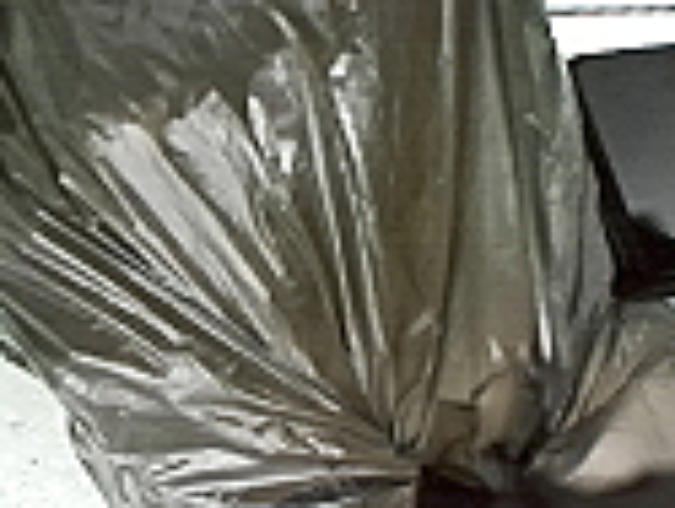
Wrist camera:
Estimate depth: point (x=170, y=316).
15.4 cm
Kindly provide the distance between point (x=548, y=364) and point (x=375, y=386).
4.8 cm
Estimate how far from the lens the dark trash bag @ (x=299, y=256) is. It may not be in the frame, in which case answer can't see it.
14.3 cm
